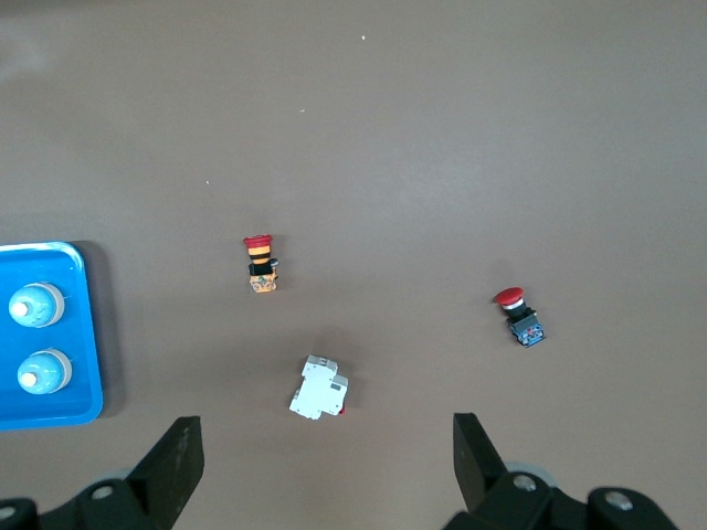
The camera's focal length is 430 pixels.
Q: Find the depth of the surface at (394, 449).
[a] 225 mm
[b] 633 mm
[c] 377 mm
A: b
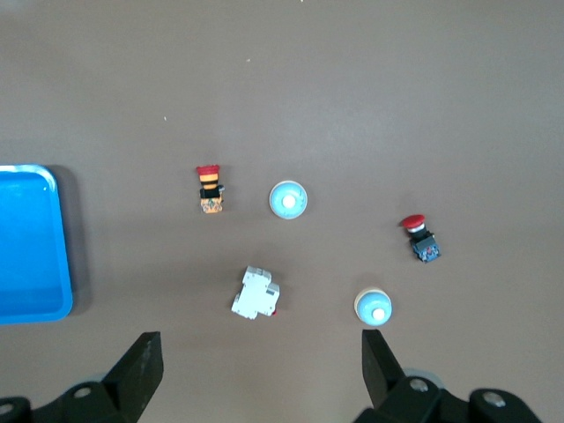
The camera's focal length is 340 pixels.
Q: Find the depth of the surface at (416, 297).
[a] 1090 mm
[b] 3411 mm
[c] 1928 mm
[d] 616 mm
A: d
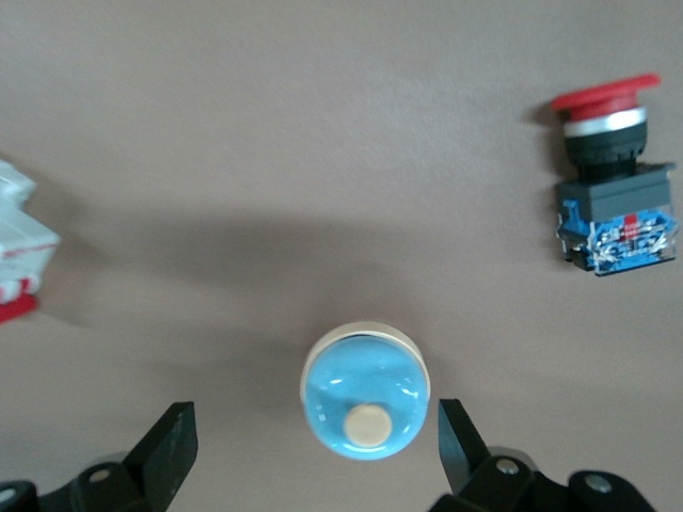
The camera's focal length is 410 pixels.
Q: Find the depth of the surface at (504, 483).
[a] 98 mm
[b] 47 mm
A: a
